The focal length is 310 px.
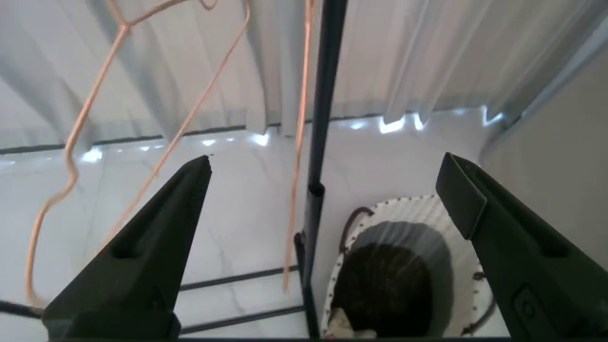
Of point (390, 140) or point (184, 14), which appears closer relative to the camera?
point (184, 14)

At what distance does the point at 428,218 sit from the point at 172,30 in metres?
1.044

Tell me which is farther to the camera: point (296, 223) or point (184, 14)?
point (296, 223)

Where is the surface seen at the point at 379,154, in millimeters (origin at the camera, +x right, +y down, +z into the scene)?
(363, -79, 1439)

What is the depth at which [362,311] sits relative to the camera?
1.068 m

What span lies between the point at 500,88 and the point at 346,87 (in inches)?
30.26

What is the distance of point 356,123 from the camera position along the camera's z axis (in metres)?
1.522

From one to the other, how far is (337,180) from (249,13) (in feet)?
2.421

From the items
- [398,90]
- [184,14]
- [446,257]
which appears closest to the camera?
[446,257]

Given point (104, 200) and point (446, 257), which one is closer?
point (446, 257)

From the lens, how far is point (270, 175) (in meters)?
1.365

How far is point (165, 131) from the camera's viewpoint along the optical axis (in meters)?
1.358

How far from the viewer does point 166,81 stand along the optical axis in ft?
4.023

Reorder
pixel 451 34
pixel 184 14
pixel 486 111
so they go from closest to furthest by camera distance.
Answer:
pixel 184 14, pixel 451 34, pixel 486 111

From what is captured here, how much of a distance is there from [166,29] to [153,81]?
0.739ft

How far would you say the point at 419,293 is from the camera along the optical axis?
102.1 cm

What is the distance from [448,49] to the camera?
1.206m

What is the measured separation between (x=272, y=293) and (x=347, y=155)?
0.684 m

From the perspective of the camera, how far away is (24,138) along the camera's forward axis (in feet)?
4.367

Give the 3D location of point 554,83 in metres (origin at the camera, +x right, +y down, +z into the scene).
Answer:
(1.049, -0.366, 1.262)

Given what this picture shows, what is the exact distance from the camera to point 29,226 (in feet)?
3.943

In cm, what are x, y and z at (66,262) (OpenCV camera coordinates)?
(-87.5, 34.1, 114.0)

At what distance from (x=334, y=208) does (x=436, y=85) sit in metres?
0.700
